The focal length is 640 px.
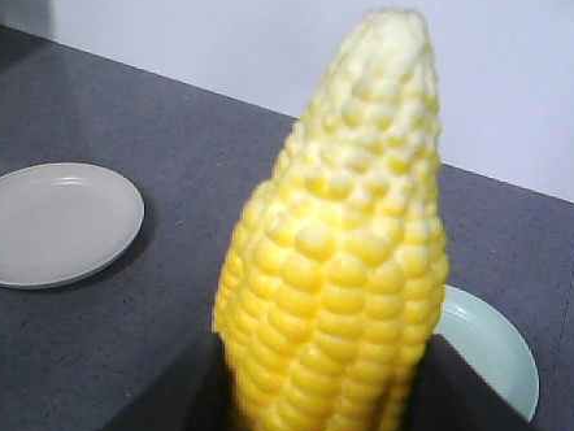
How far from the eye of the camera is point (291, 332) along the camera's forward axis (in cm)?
10.0

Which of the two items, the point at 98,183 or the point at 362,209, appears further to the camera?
the point at 98,183

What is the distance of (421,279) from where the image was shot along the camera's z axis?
0.327 feet

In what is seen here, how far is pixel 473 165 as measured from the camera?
84.2cm

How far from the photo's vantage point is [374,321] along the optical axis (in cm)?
9.8

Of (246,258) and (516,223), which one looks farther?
(516,223)

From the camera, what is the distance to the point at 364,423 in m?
0.102

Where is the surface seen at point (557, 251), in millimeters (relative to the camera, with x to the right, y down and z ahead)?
(316, 42, 734)

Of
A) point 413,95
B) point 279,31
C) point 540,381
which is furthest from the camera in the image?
point 279,31

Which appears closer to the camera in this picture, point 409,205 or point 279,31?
point 409,205

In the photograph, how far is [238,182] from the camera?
0.815 meters

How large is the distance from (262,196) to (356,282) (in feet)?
0.079

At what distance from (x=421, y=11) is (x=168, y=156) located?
0.369 metres

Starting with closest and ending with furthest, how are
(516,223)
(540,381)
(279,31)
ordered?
1. (540,381)
2. (516,223)
3. (279,31)

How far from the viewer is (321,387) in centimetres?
9.9

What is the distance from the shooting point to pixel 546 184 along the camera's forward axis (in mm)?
808

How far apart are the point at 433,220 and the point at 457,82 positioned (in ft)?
2.383

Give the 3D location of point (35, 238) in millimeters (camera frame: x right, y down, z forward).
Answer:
(-276, 25, 727)

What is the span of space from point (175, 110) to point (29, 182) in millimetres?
238

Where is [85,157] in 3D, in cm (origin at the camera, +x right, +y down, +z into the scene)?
(-26.0, -7.5, 84.8)

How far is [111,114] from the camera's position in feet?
3.027
